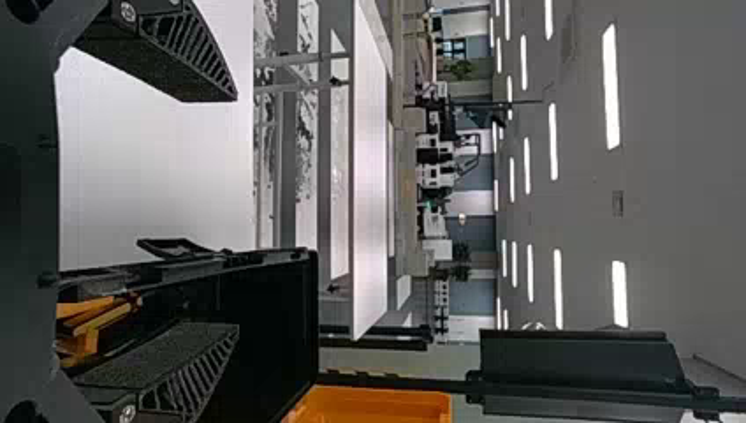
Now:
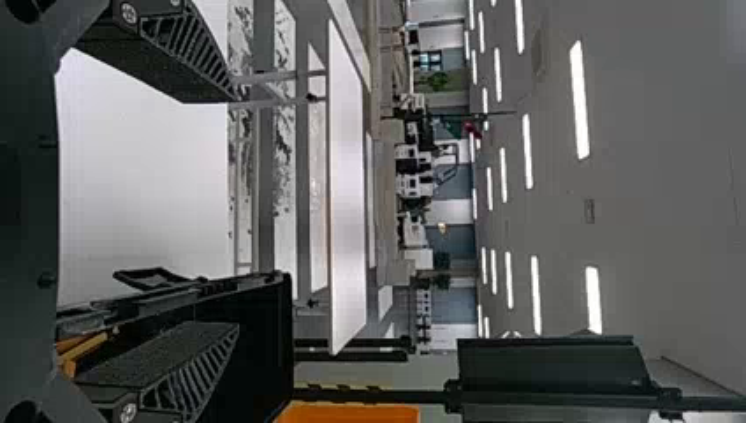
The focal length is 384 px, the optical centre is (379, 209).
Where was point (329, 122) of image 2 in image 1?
[352, 108]
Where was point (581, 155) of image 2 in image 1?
[611, 145]
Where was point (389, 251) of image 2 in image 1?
[408, 240]
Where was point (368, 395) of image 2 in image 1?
[388, 382]
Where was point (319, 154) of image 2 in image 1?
[340, 141]
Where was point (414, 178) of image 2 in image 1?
[435, 168]
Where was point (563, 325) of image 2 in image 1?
[587, 319]
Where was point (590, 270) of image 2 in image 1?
[616, 265]
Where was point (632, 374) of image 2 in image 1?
[666, 371]
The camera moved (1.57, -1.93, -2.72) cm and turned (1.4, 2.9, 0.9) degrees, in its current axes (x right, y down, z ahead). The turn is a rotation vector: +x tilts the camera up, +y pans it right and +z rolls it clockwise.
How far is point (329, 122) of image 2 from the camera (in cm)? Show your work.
Same point in image 1: (352, 108)
Lens distortion: small
Corrected for the turn = (352, 108) rotated by (-1.4, -2.9, -0.9) degrees = (331, 118)
Shift in y = 118 - 122 = -4 px, too small to triangulate
Estimated depth ≈ 132.2 cm
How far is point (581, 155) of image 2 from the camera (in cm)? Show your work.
Same point in image 1: (611, 145)
Lens distortion: small
Corrected for the turn = (611, 145) rotated by (-1.4, -2.9, -0.9) degrees = (584, 153)
Shift in x = 584 - 581 = 3 px, too small to triangulate
Estimated depth ≈ 405.8 cm
